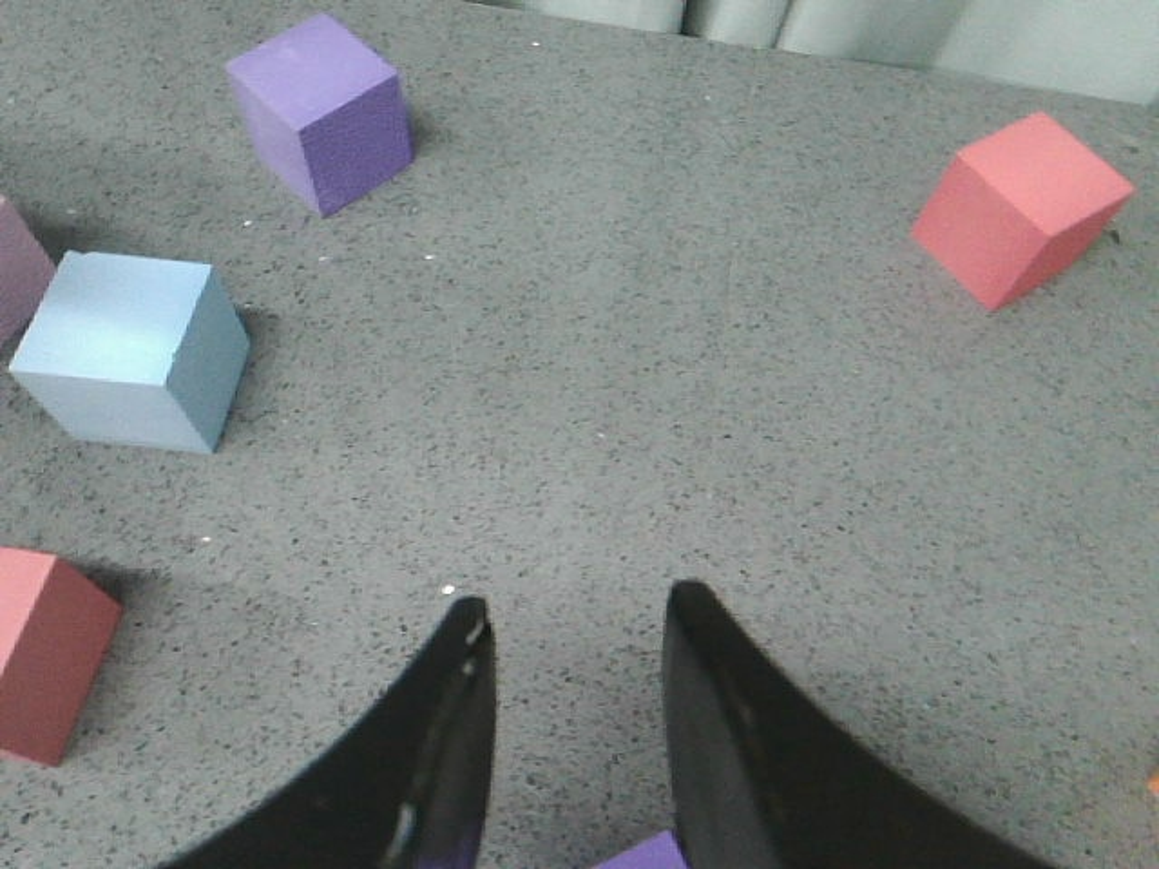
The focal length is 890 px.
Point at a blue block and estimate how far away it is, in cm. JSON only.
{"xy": [134, 348], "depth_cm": 35.0}
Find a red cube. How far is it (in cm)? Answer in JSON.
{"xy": [1024, 198], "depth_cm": 41.9}
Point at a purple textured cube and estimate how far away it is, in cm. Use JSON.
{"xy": [319, 98], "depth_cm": 42.4}
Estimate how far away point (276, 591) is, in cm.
36.8
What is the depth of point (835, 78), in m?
0.541
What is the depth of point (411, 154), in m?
0.484
